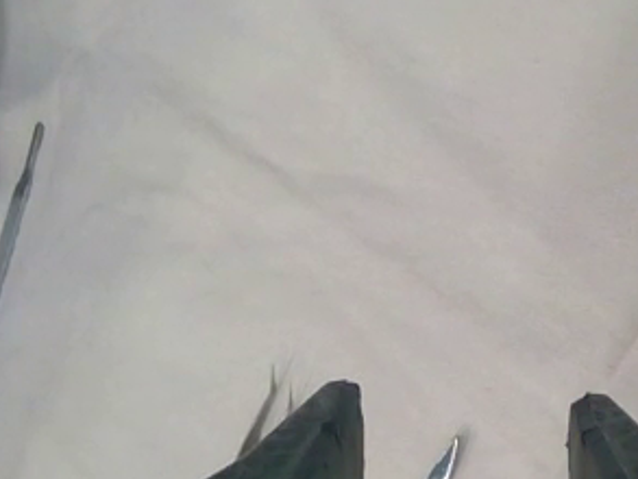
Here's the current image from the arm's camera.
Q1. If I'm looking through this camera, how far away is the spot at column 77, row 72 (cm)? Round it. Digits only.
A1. 47

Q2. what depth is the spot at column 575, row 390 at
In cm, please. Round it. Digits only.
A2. 30

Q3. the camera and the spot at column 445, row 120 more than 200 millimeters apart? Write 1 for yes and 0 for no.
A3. 1

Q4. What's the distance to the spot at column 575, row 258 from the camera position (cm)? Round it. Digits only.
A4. 30

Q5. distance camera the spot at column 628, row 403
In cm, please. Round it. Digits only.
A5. 28

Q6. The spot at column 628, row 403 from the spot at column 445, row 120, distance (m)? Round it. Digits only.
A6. 0.12

